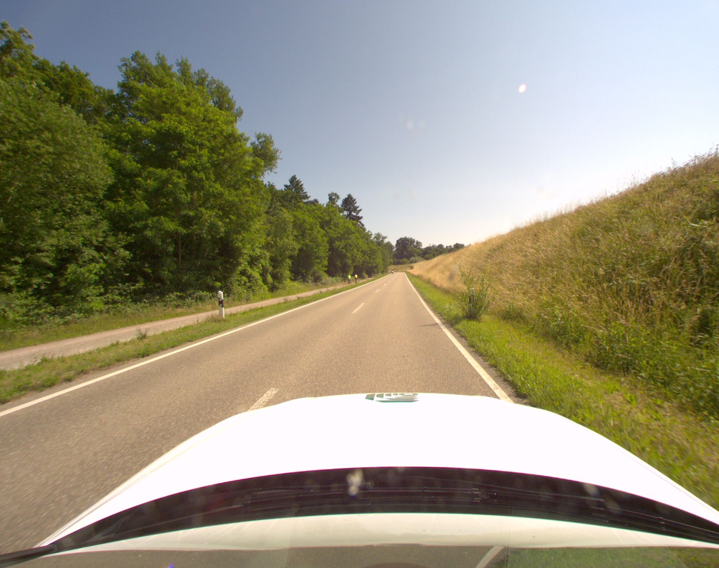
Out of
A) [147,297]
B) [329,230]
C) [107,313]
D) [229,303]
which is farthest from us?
[329,230]

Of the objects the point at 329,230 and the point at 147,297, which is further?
the point at 329,230

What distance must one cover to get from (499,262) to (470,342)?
1195cm

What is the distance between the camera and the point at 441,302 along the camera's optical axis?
13.2m

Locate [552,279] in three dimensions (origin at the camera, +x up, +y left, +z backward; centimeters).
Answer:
(13, -639, -1015)

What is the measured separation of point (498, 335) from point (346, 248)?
46.5m

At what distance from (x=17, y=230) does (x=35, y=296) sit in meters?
2.47

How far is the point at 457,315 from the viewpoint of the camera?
9.46 meters

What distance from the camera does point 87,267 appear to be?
44.0 feet

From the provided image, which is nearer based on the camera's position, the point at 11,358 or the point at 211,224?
the point at 11,358

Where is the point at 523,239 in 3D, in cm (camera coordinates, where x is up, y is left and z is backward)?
(258, -986, -1842)

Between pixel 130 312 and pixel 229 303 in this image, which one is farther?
pixel 229 303

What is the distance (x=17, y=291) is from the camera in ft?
39.5

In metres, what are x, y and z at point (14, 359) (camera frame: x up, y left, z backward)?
(-1.72, 8.00, -8.41)

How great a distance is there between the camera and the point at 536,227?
17.5 metres

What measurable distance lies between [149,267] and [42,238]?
5.15 m

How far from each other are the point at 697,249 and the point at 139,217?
1895 centimetres

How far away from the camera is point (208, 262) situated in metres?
20.2

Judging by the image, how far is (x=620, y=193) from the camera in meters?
13.0

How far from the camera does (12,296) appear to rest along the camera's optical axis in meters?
11.1

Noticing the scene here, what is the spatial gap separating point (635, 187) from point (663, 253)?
8.05 m

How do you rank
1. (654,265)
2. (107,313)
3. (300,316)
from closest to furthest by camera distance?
1. (654,265)
2. (300,316)
3. (107,313)

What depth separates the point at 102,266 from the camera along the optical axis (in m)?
12.7
